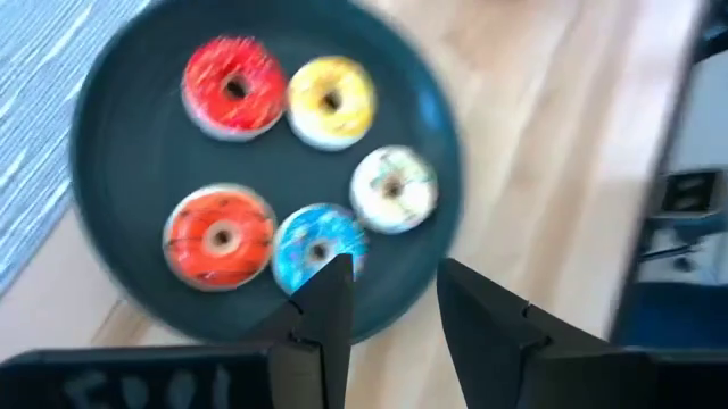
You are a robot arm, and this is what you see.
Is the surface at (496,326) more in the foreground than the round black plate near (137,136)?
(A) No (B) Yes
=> B
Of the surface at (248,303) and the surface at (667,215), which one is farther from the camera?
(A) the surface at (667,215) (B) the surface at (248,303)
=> A
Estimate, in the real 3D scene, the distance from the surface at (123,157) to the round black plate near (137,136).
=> 0.5 inches.
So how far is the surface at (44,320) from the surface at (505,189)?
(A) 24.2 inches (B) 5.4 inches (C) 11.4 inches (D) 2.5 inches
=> C
